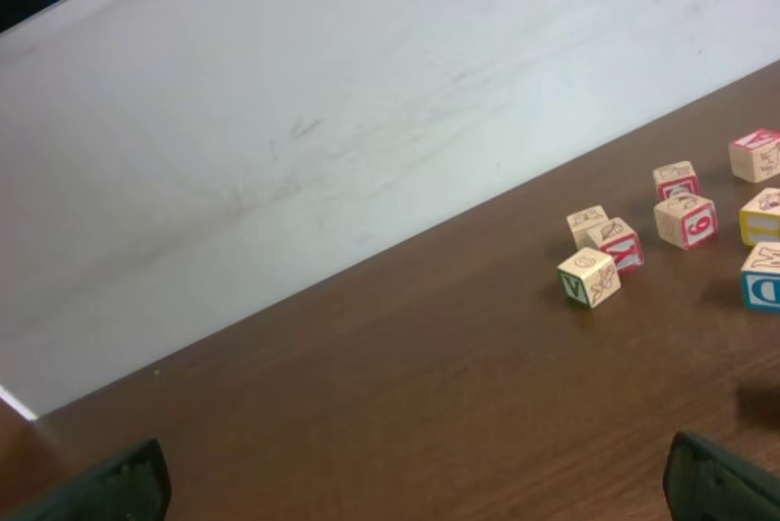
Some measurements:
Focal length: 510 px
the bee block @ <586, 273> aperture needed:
0.041 m
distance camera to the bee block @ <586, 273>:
0.369 m
